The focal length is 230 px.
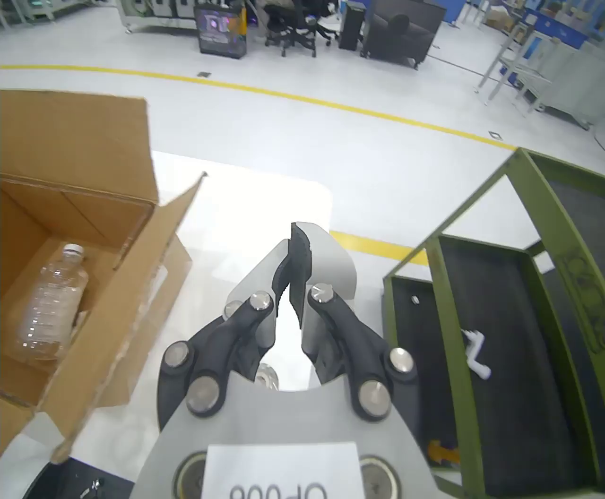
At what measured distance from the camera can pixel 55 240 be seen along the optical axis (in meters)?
0.422

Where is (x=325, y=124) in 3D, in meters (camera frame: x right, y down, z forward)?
(0.272, -0.968, 1.823)

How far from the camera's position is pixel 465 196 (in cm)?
153.7

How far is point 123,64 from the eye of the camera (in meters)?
2.094

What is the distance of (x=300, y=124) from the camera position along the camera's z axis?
178.3 cm

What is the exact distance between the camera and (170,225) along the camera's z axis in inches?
7.95

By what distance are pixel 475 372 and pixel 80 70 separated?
11.421 ft

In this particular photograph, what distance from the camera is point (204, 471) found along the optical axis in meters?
0.047

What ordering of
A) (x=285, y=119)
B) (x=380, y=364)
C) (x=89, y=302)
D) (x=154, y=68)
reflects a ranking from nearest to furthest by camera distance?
(x=380, y=364) < (x=89, y=302) < (x=285, y=119) < (x=154, y=68)

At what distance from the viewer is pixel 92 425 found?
291 millimetres

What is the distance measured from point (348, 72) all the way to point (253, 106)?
1362 mm

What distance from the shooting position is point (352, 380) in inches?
2.43

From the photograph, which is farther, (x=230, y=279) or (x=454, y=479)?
(x=454, y=479)

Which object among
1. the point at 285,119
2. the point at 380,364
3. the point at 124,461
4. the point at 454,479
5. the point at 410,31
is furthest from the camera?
the point at 410,31

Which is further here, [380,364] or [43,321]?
[43,321]

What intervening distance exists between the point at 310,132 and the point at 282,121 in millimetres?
248

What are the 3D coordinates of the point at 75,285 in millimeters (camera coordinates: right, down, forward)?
(-348, 68, 357)

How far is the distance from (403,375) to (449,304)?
0.673 m

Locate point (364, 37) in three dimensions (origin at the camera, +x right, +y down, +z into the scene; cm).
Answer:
(90.9, -256.5, 265.5)

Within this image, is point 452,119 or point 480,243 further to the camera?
point 452,119

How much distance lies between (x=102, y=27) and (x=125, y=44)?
873mm

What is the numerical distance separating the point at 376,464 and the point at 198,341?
0.198ft

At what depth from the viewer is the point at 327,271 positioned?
103mm
